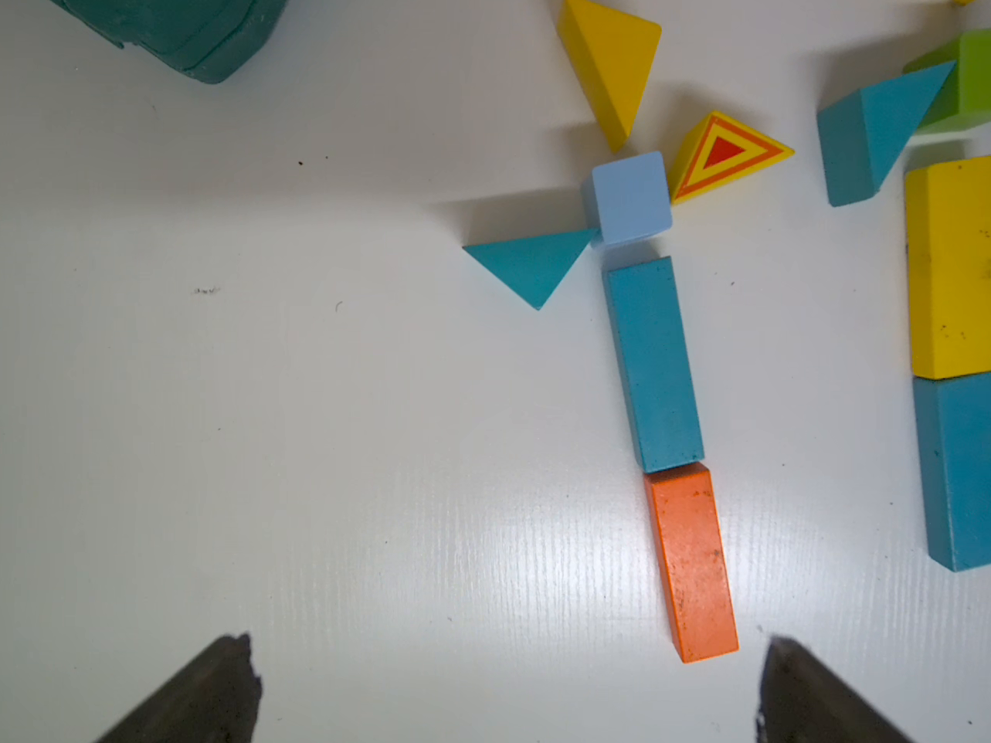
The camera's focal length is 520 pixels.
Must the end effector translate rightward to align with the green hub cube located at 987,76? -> yep
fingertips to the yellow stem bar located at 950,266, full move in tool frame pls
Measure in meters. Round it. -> right: 0.20m; up: 0.02m; forward: 0.17m
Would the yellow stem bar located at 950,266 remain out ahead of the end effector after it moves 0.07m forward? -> yep
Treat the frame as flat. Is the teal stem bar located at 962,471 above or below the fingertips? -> above
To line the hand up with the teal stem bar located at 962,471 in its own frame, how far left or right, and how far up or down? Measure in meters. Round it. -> right: 0.22m; down: 0.06m
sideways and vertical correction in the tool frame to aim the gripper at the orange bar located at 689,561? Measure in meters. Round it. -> right: 0.09m; down: 0.10m
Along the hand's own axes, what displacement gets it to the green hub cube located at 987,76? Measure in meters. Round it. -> right: 0.19m; up: 0.09m; forward: 0.17m
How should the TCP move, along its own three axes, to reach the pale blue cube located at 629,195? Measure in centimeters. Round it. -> right: 5cm; up: 5cm; forward: 16cm
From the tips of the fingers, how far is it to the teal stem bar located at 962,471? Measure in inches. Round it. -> ~10in
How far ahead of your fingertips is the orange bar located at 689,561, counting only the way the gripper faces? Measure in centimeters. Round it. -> ~12cm
